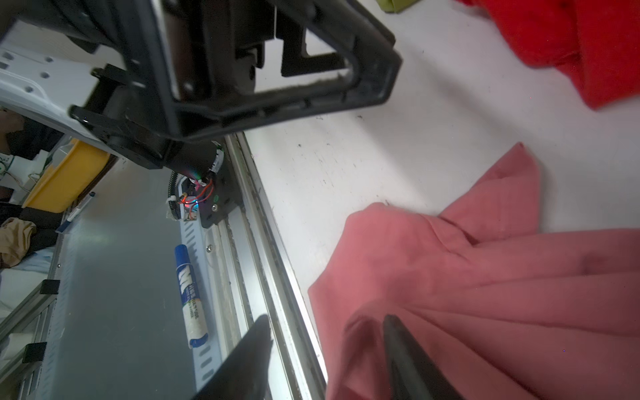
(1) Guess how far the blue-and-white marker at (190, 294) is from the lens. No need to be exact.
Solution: Approximately 11 in.
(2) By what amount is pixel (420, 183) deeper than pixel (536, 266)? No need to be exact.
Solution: Pixel (420, 183) is 3 in farther back.
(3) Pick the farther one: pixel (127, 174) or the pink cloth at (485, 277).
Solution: That would be pixel (127, 174).
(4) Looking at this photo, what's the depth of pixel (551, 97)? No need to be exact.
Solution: Roughly 7 in from the viewpoint.
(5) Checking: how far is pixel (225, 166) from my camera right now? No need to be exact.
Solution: About 13 in.
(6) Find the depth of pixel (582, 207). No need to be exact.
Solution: It's 6 in away.
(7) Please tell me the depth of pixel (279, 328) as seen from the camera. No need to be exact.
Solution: Looks like 9 in.
